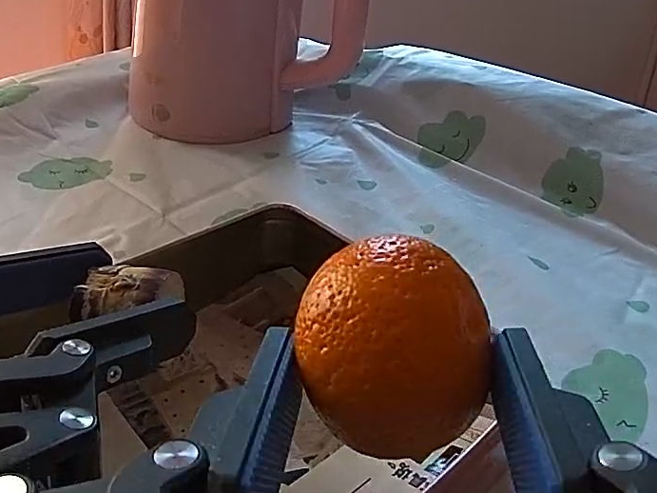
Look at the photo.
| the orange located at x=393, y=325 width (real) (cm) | 3.7 |
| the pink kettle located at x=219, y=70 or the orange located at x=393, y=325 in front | orange |
